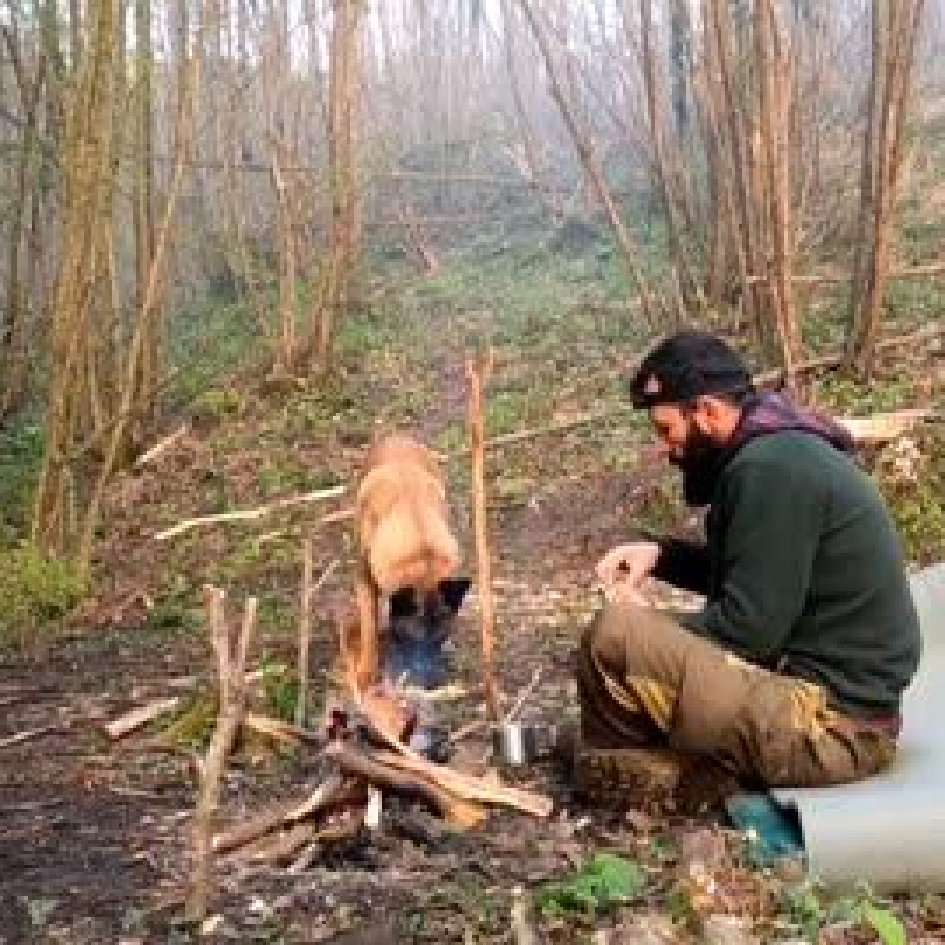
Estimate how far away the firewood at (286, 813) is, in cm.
415.2
